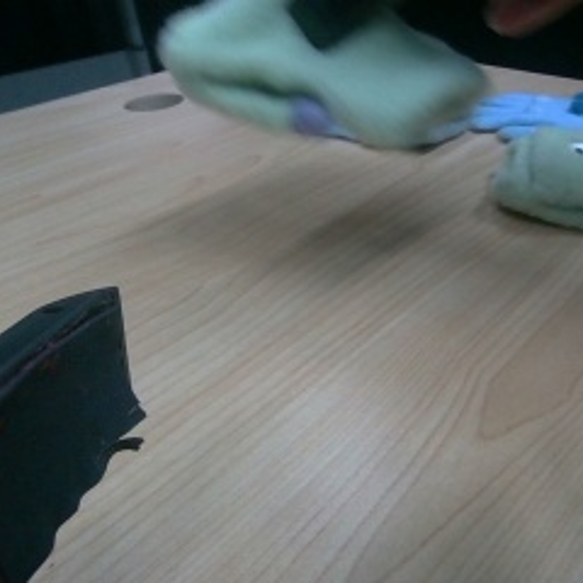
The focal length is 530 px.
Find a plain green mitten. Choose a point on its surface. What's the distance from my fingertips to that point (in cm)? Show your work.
Where the fingertips would meet: pixel (382, 327), depth ≈ 11.4 cm
Plain green mitten: pixel (392, 88), depth ≈ 18.0 cm
Forward = object depth - fingertip depth = 18.0 - 11.4 = 6.6 cm
Right of the fingertips ≈ 0.9 cm
Down from the fingertips ≈ -7.7 cm
Distance = √(forward² + right² + down²) = √(6.6² + 0.9² + (-7.7)²) = 10.2 cm
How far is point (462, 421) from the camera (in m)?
0.162
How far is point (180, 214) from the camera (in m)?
0.279
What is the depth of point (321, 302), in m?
0.213
